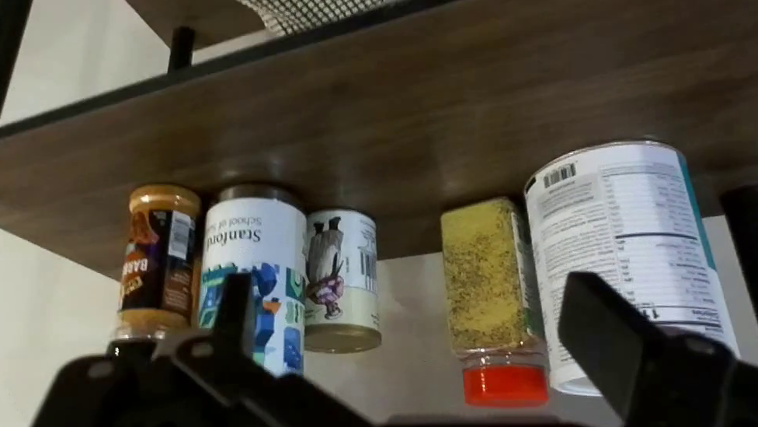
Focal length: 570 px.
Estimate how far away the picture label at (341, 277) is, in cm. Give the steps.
Actual size ≈ 11.4 cm
Edges: (340, 209), (343, 353)
Size in the image = sqrt((343 - 340)^2 + (353 - 209)^2) = 144 px
Distance = focal length * actual size / size in the image = 570 * 11.4 / 144 = 45.1 cm
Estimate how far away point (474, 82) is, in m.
0.308
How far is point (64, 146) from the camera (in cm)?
36.9
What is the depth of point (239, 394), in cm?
9.4
